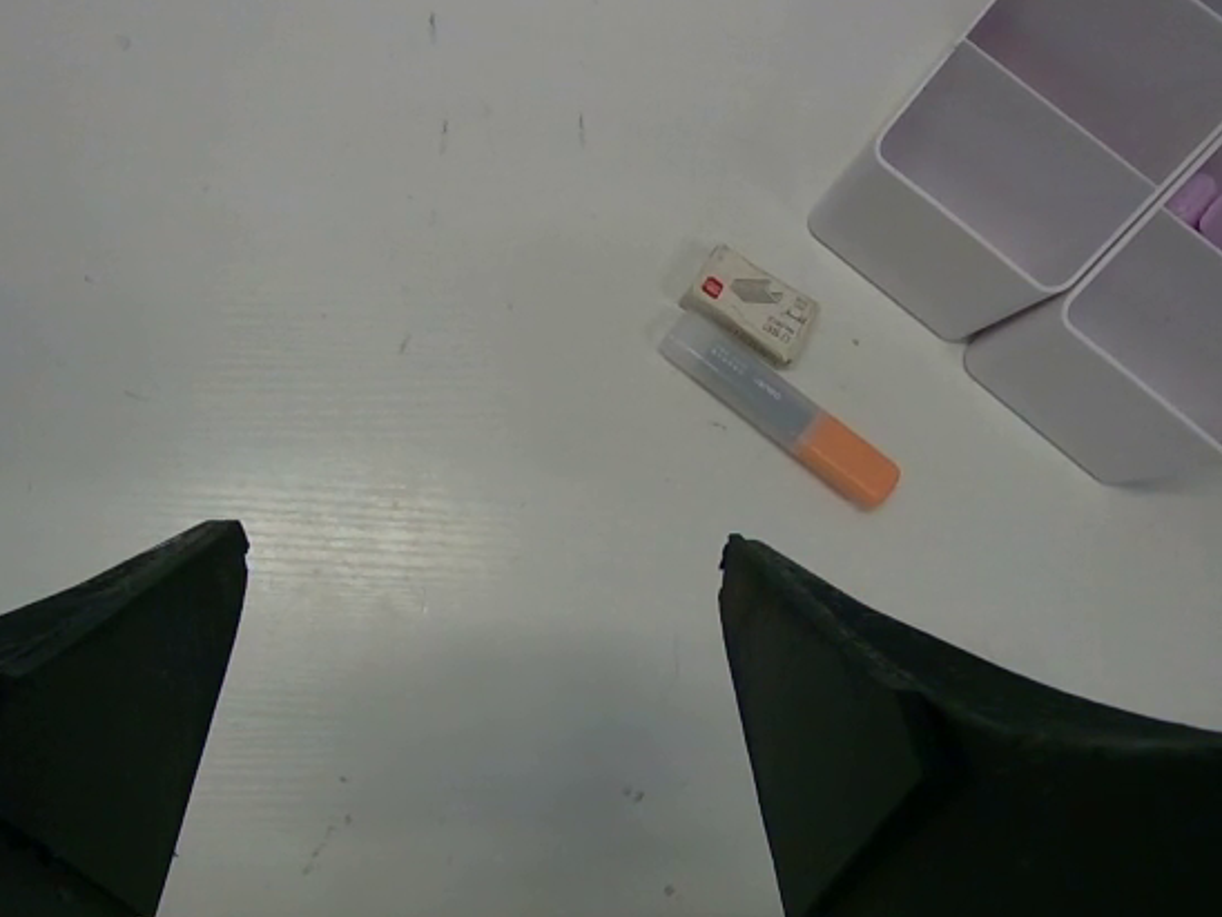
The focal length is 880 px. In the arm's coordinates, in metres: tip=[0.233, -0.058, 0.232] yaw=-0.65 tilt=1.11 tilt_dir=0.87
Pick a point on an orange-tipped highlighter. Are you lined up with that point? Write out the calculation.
Orange-tipped highlighter: pixel (699, 349)
Going straight down, the gripper lands at: (449, 608)
Error right in the image: about 0.105 m
Error up in the image: about 0.111 m
Image right, in the arm's axes = (cos(yaw), sin(yaw)) = (cos(-0.65), sin(-0.65)) = (0.796, -0.605)
Image up, in the arm's axes = (-sin(yaw), cos(yaw)) = (0.605, 0.796)
Move = error right * image right + error up * image up = 0.105 * (0.796, -0.605) + 0.111 * (0.605, 0.796) = (0.151, 0.025) m
Target = tip + move = (0.233, -0.058) + (0.151, 0.025) = (0.384, -0.033) m
Distance to move = sqrt(0.151^2 + 0.025^2) = 0.153 m
Lined up (within 0.02 m)? 0.153 >= 0.02, so no
